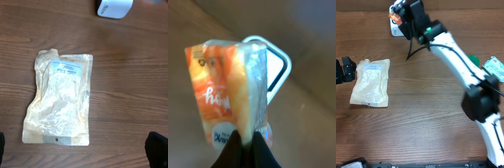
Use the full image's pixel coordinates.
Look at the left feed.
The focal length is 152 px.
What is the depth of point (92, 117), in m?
0.394
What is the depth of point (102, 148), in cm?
38.7
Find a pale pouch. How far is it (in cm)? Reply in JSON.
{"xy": [61, 98], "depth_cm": 35.2}
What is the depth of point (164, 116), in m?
0.445
